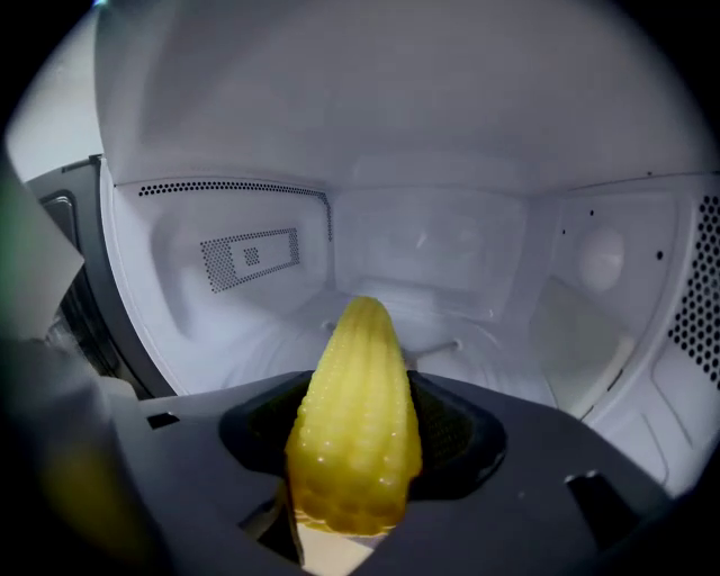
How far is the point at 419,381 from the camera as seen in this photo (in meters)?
0.082

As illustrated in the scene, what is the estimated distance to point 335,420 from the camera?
2.56 inches

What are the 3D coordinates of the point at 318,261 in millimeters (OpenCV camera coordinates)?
(-69, -44, 269)

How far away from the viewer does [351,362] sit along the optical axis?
3.66 inches

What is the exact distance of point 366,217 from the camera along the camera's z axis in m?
0.237

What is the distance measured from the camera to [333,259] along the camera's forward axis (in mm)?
286

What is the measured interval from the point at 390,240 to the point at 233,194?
19.7 centimetres

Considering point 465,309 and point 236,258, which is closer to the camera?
point 236,258

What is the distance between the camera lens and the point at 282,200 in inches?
7.07

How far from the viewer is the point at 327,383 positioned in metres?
0.081

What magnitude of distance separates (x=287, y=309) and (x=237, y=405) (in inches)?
7.06

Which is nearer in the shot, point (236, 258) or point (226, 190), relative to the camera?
point (226, 190)

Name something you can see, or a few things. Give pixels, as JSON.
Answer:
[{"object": "corn", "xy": [354, 417]}]

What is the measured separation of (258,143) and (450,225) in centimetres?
21.9

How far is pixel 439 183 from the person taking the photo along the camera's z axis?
0.555ft

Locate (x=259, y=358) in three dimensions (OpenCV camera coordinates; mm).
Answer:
(-101, 69, 147)

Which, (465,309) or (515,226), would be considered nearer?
(515,226)

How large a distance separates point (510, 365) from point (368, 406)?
161mm
